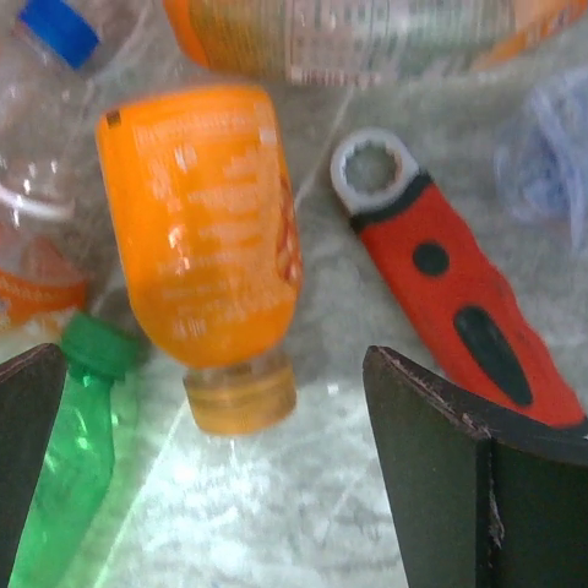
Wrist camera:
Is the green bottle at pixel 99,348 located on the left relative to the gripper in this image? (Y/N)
Y

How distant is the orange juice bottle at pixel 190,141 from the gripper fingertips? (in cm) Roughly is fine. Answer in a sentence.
From the fingertips, the distance to the orange juice bottle at pixel 190,141 comes to 6cm.

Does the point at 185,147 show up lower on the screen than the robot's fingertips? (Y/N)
N.

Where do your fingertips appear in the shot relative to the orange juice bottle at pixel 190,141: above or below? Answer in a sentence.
The fingertips appear below the orange juice bottle at pixel 190,141 in the shot.

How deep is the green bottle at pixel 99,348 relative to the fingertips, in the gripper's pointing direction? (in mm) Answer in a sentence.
For the fingertips to be even with the green bottle at pixel 99,348, the arm must advance 33mm.

